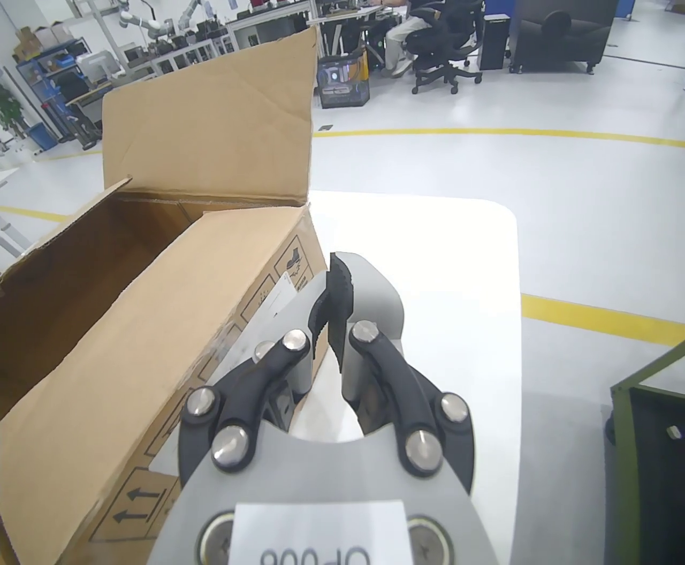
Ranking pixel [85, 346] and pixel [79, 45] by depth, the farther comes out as pixel [79, 45].
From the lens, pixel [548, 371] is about 74.7 centimetres away.
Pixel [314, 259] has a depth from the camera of 21.9 centimetres.
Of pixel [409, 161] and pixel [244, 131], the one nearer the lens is pixel [244, 131].
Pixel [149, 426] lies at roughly 11.2 centimetres from the camera.
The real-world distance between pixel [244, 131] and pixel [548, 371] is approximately 100.7 centimetres.
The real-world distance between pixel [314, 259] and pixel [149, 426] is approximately 14.9 centimetres.
